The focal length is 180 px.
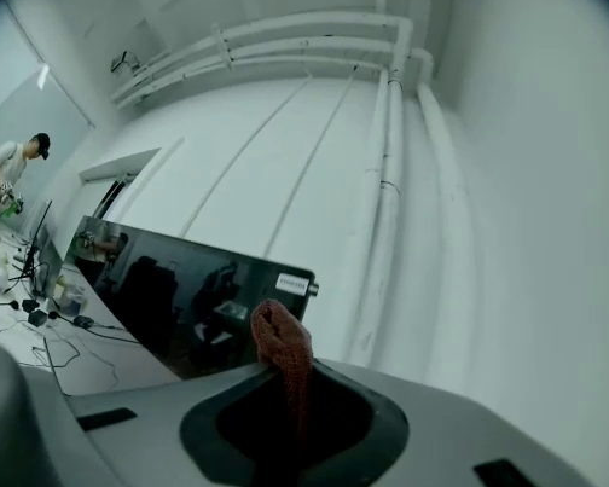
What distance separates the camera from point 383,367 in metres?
0.290

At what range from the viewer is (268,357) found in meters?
0.087

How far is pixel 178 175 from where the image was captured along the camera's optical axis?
68.9 centimetres

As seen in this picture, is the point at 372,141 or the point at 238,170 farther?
the point at 238,170

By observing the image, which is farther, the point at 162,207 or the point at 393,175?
the point at 162,207

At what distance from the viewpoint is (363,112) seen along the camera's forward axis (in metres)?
0.776

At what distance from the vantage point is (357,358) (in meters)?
0.255

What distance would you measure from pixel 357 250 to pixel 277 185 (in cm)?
36.9

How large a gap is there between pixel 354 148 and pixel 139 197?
94.5 centimetres

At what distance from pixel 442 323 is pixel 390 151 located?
0.455 metres

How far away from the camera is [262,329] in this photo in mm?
95

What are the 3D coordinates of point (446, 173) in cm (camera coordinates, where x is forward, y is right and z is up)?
(42.5, 38.9, 20.5)

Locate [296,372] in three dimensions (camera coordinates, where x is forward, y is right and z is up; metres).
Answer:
(0.081, -0.004, -0.067)

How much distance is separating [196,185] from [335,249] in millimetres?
570

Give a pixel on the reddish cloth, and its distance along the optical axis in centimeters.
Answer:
(282, 347), 8.8 centimeters

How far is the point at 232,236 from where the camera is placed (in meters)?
0.491

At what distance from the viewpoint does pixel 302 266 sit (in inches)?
16.75

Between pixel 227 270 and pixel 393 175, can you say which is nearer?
pixel 227 270
